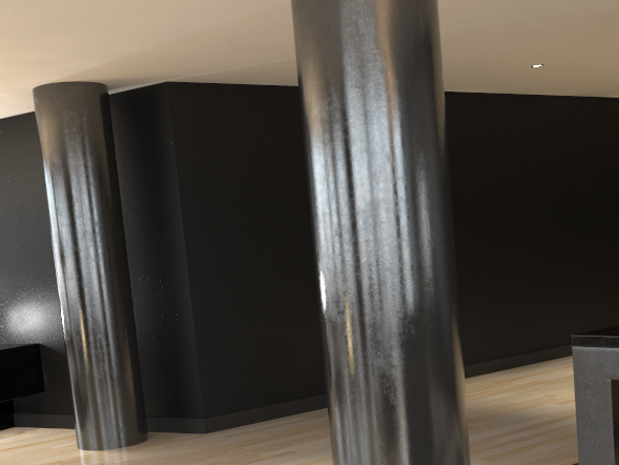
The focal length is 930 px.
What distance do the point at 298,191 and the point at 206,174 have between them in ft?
2.89

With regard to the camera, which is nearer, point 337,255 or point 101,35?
point 337,255

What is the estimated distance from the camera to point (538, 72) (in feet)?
27.5

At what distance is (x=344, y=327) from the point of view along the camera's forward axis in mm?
3551

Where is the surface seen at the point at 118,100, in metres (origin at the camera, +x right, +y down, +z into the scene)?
(-1.51, -1.02, 7.60)

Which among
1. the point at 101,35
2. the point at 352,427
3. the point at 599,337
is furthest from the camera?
the point at 101,35

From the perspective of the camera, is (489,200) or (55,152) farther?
(489,200)

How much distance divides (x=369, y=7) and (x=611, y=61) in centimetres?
530

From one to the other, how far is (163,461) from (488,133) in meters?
4.77

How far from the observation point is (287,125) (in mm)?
7923

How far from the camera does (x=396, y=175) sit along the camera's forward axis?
11.5ft

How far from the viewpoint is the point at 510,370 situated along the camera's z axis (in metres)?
9.14

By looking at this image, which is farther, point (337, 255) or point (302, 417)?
point (302, 417)

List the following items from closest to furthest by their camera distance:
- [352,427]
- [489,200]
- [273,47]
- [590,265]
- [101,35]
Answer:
[352,427]
[101,35]
[273,47]
[489,200]
[590,265]

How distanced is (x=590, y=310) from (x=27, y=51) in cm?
659

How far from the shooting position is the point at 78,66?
6558 millimetres

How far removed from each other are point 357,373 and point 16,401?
5.80 m

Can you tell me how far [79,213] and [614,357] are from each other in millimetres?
5205

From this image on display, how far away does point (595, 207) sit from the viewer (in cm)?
1018

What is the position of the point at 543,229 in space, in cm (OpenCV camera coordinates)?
(243, -2, 968)

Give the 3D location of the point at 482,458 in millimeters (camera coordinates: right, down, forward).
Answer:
(1076, 1388, 5598)

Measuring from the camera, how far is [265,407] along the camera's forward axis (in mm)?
7578

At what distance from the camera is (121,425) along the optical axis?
276 inches
